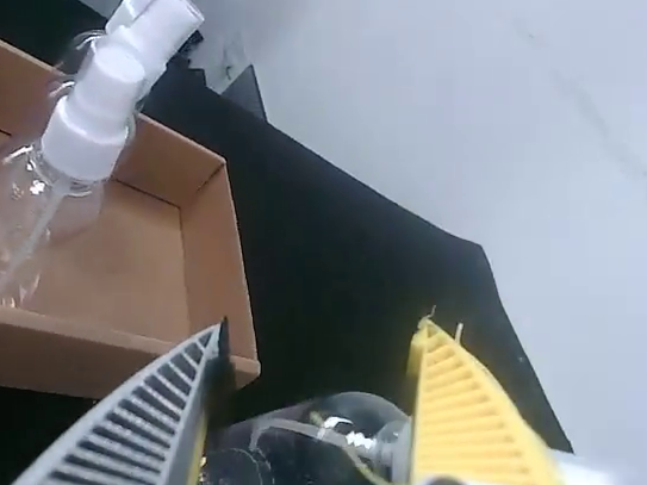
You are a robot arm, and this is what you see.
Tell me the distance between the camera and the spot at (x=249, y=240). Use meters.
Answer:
~0.418 metres
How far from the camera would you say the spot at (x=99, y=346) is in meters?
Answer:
~0.211 metres
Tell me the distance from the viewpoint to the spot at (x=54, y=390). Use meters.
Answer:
~0.229 metres
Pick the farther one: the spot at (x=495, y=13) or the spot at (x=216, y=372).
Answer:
the spot at (x=495, y=13)
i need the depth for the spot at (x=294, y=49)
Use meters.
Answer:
~1.271 metres
